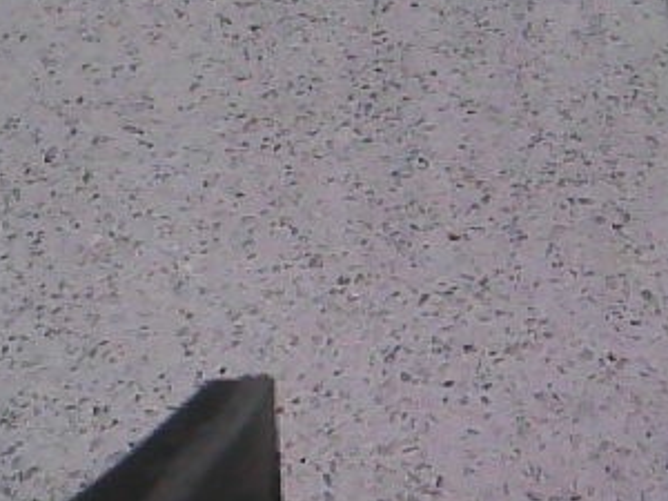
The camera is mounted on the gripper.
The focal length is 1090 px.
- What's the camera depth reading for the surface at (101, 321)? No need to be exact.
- 287 mm.
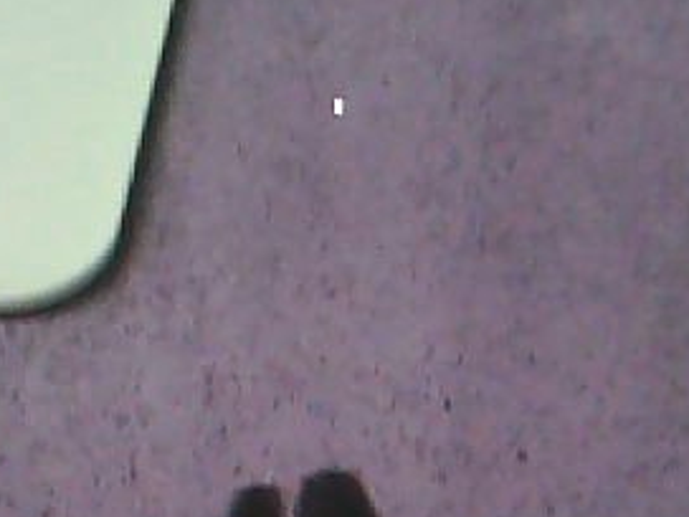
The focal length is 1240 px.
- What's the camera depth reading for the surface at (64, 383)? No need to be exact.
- 377 mm.
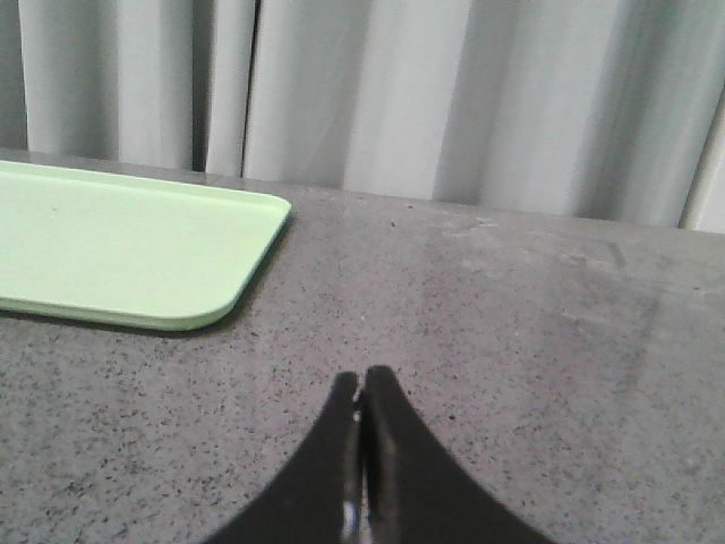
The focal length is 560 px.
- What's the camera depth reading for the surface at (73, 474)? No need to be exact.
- 218 mm.
